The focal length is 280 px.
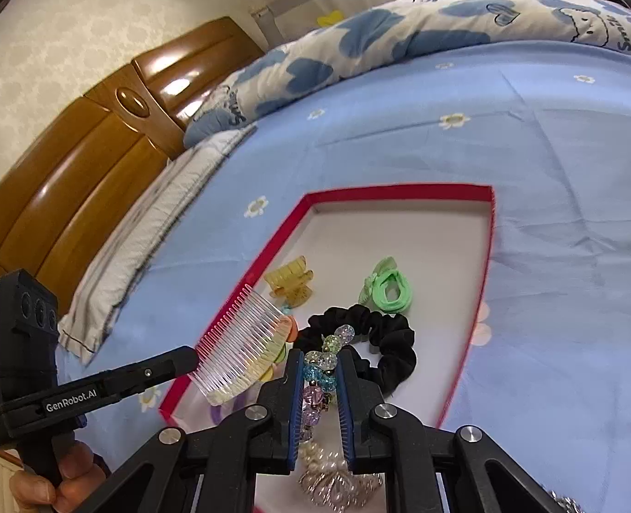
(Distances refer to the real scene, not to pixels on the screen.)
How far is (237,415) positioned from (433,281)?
171 millimetres

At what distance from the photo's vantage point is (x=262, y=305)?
26.7cm

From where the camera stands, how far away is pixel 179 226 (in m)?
0.566

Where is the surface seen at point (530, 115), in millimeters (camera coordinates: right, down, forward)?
(281, -196, 259)

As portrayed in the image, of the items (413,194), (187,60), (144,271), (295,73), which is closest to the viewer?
(413,194)

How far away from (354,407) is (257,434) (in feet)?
0.101

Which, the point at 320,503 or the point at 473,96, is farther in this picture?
the point at 473,96

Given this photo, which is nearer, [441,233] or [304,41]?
[441,233]

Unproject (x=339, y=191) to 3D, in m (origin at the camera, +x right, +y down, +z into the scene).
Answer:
(0.026, -0.071, 0.306)

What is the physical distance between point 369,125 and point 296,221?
235 millimetres

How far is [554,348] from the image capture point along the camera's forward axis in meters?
0.120

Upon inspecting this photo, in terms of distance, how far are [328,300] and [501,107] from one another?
0.366m

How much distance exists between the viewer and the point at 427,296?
19.3 centimetres

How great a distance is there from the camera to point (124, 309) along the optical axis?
0.462 meters

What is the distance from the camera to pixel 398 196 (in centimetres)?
26.5

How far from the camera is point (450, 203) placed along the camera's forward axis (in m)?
0.234

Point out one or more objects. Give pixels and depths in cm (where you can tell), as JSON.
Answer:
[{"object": "tray", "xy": [396, 190], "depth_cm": 26.3}, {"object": "sparkly bead bracelet", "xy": [322, 374]}]

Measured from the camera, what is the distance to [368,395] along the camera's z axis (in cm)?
8.4
